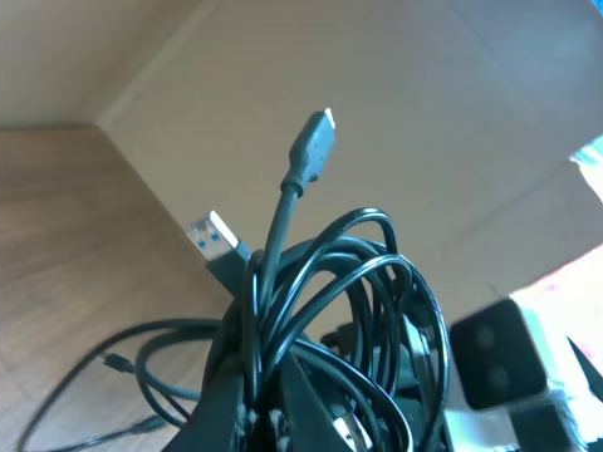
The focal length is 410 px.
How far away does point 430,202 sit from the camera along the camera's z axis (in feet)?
2.54

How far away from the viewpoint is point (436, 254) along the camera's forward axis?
2.597 ft

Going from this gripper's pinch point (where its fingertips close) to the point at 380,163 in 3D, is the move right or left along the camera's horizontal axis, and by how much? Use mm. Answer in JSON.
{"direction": "right", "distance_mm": 154}

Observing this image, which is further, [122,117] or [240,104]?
[122,117]

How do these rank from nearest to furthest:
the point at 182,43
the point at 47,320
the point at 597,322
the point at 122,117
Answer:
the point at 47,320, the point at 182,43, the point at 122,117, the point at 597,322

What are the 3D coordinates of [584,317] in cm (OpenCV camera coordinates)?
(148.5, 48.1, 227.4)

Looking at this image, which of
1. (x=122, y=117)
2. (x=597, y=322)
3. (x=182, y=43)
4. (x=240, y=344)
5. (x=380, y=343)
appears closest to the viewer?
(x=240, y=344)

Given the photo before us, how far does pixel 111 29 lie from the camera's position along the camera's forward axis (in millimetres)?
638

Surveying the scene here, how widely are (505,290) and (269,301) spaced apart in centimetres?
79.0

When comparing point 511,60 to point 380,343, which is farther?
point 511,60

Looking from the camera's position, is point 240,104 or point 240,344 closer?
point 240,344

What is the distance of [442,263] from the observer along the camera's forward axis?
793 millimetres

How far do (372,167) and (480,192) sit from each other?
193 mm

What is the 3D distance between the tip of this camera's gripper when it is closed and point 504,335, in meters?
0.13

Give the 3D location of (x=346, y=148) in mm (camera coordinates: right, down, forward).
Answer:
(82, -146, 780)

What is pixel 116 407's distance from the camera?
19.95 inches

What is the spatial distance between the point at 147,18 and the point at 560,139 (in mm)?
731

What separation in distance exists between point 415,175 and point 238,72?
0.39 m

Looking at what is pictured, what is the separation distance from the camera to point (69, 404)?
18.05 inches

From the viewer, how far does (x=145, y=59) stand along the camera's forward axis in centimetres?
79.0

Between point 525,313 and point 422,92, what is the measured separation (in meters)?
0.63

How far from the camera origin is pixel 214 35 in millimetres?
774

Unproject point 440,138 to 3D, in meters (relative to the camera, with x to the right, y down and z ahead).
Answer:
(0.244, -0.155, 0.747)

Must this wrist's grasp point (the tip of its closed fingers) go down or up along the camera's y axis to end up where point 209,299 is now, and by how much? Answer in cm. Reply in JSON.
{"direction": "down", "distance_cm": 11.4}

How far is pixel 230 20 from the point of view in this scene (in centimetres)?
76.3

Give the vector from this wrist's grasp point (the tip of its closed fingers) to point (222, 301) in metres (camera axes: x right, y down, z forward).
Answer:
(-0.155, 0.125, 0.745)

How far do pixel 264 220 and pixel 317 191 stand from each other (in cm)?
12.5
